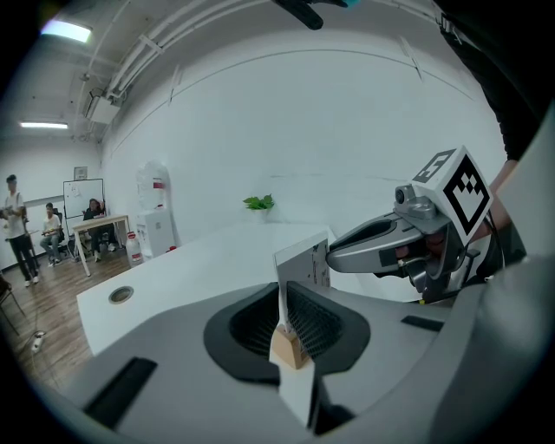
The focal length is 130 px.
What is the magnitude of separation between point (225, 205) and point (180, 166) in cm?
58.6

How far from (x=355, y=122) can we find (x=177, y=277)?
1103mm

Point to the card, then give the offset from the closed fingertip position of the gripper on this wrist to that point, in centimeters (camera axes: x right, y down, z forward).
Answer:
(304,257), offset (2.0, -1.4, 2.3)

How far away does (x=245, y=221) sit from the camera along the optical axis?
2.964 ft

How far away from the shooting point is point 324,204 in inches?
30.73

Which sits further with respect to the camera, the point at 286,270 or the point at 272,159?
the point at 272,159

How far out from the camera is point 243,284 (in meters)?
0.266

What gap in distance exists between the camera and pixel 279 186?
817 mm

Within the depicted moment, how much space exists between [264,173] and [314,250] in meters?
0.766

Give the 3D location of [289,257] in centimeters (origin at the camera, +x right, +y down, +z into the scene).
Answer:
(1.0, 3.5, 12.2)

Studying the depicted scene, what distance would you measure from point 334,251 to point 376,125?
964mm

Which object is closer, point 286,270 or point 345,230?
point 286,270

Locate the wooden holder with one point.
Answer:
(290, 349)

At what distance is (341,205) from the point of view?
2.496 ft

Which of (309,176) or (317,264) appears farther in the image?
(309,176)

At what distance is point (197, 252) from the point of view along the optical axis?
0.394m

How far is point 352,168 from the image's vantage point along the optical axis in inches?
27.67

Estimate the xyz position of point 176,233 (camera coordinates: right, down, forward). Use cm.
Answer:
(-99.0, 13.2, 108.6)

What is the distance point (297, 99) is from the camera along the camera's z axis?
66.8 cm
